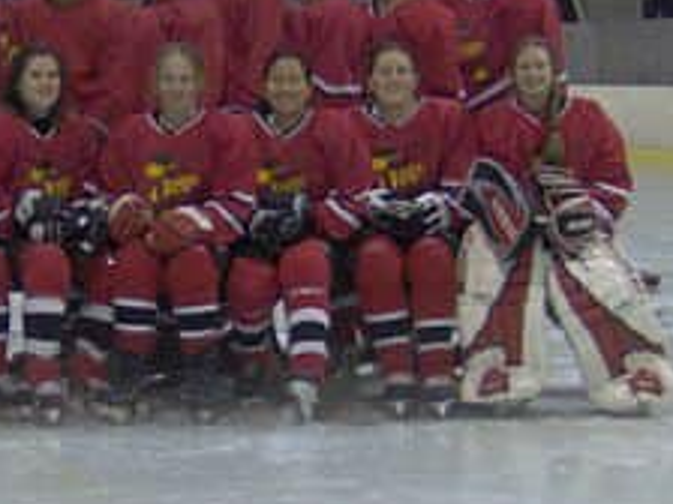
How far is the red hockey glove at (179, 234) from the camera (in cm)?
491.8
